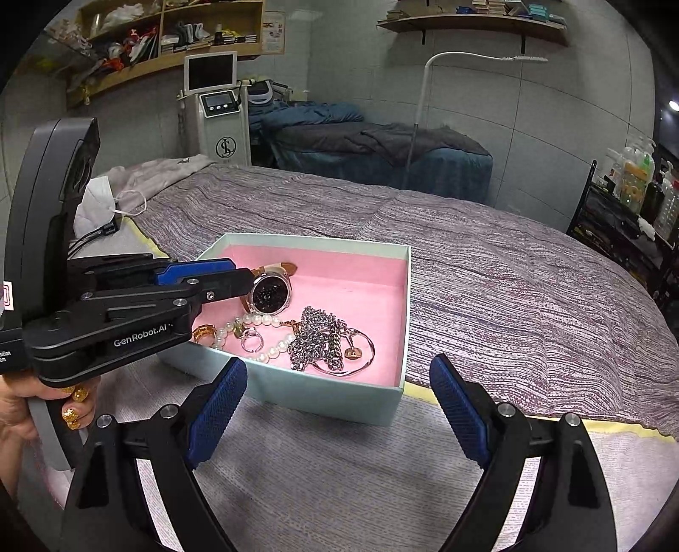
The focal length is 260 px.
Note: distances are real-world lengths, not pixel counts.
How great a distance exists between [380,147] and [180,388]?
0.95m

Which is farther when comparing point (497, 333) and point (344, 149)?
point (344, 149)

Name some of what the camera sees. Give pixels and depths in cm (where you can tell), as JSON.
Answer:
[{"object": "open pale-green box", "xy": [322, 244], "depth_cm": 24.8}, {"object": "watch", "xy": [270, 292], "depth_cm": 22.4}, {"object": "gold ring", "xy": [203, 333]}, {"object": "pearl bracelet", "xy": [271, 353]}, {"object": "white face mask", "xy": [102, 200]}, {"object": "striped purple-grey bedspread", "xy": [509, 263], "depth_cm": 26.7}]

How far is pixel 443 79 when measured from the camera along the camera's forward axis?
108.5cm

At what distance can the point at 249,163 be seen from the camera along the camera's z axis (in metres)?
1.46

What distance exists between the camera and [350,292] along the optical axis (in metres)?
0.25

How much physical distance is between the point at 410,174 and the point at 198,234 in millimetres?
762

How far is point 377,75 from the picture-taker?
1462mm

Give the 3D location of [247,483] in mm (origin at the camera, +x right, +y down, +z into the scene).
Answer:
(-54, 116, 114)

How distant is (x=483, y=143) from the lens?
1096 mm

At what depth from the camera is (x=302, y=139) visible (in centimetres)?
127.3

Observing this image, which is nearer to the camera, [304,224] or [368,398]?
[368,398]

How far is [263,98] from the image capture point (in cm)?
177.5

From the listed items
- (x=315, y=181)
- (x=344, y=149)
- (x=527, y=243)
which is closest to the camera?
(x=527, y=243)

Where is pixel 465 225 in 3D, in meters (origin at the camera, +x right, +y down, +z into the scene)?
(0.192, -0.092, 0.356)

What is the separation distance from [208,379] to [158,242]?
268mm

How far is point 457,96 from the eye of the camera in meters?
1.08

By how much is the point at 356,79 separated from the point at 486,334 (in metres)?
2.28
